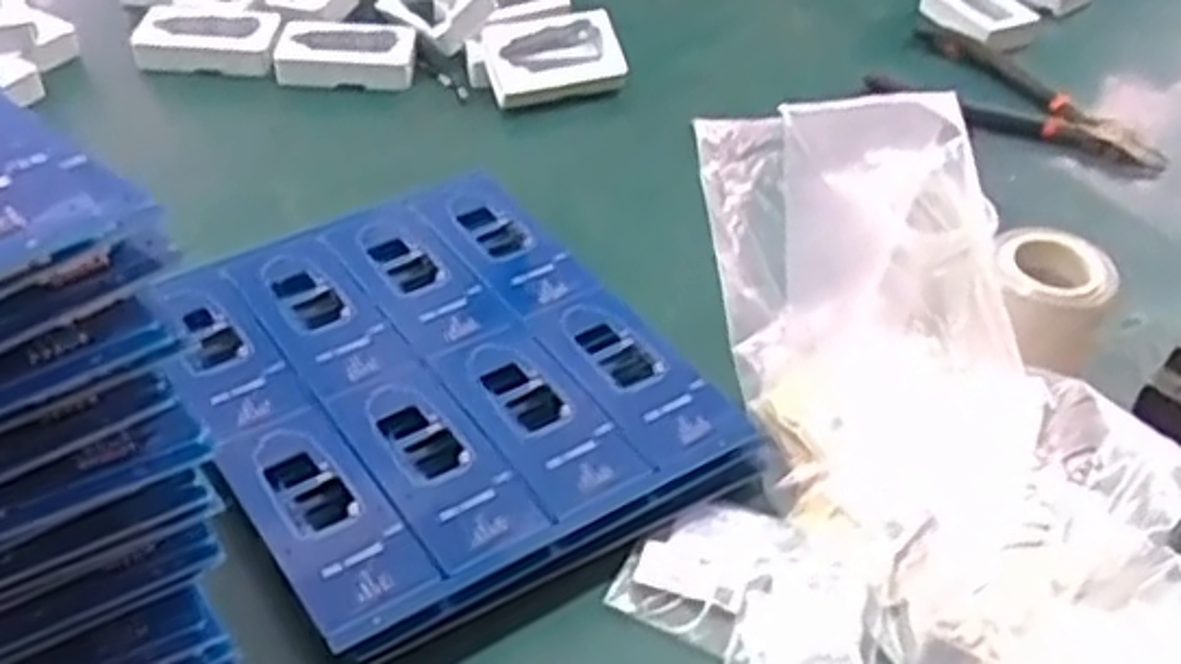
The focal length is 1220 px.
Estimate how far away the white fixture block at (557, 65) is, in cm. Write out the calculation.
Edge pixels: (469, 64), (618, 37)
Real size across the view ≈ 7.9 cm
Size in pixels = √((618 - 469)² + (64 - 37)²) = 151 px
Distance = focal length · real size / size in pixels = 1220 · 7.9 / 151 = 63.8 cm
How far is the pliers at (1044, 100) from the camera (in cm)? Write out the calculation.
Edge pixels: (868, 77), (1158, 173)
Real size across the view ≈ 16.3 cm
Size in pixels = √((1158 - 868)² + (173 - 77)²) = 305 px
Distance = focal length · real size / size in pixels = 1220 · 16.3 / 305 = 65.2 cm
